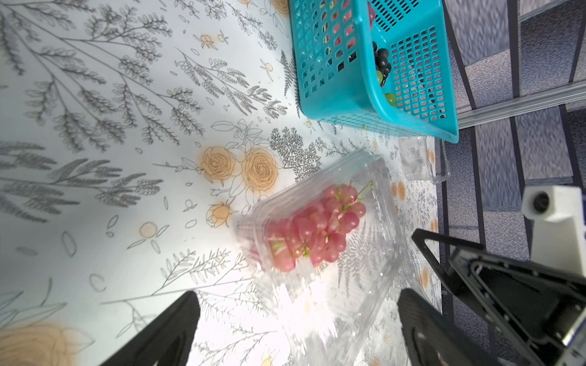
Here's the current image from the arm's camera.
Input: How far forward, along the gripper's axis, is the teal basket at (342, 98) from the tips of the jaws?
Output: I'd say 0.135 m.
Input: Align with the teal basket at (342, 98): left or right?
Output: Pretty sure it's right.
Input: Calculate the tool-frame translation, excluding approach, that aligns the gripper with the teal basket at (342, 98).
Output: Shift 0.042 m to the right and 0.067 m up.
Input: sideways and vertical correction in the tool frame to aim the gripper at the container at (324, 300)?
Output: In the gripper frame, pointing the fingers straight at the container at (324, 300) calls for a shift of 0.034 m to the right and 0.139 m down.
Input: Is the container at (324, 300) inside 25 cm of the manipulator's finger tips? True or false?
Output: True.
